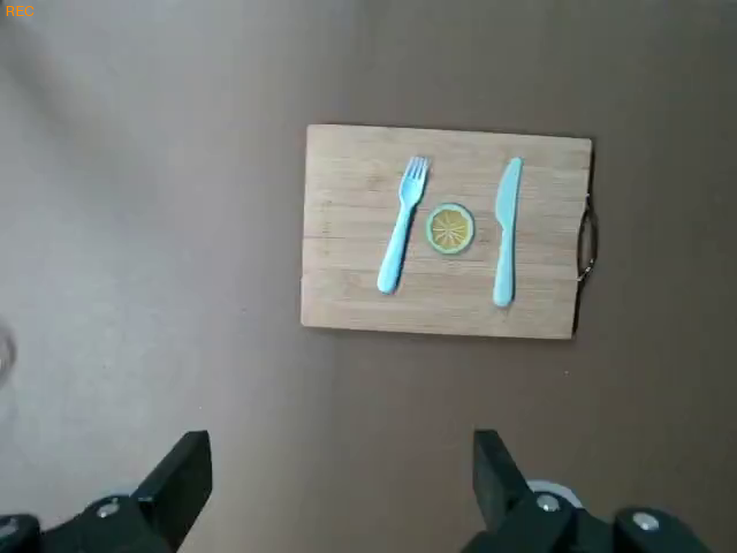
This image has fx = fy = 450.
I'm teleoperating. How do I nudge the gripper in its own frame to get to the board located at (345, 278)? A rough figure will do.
Move 2 cm to the left, 1 cm up and 39 cm forward.
